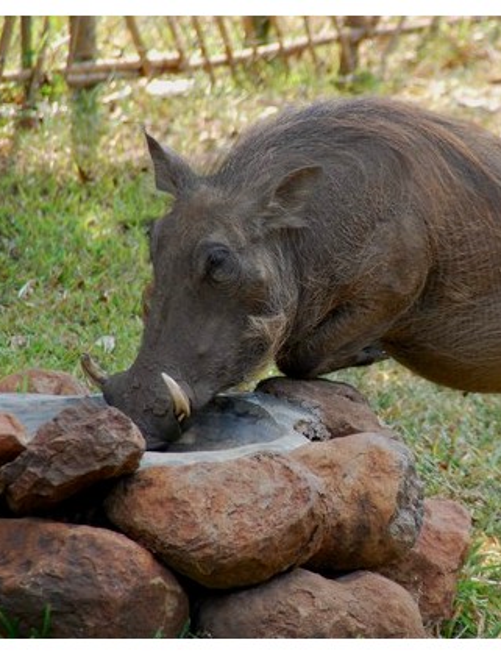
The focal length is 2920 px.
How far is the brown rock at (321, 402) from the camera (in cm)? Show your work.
Edge pixels: (255, 388), (393, 435)
Real size ≈ 41.8 cm
Size in the image = sqrt((393 - 255)^2 + (435 - 388)^2) = 146 px
Depth = focal length * real size / size in the image = 2920 * 41.8 / 146 = 836.0 cm
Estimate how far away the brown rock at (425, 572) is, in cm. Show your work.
Edge pixels: (437, 496), (433, 630)
Real size ≈ 36.0 cm
Size in the image = sqrt((437 - 433)^2 + (630 - 496)^2) = 134 px
Depth = focal length * real size / size in the image = 2920 * 36.0 / 134 = 784.5 cm
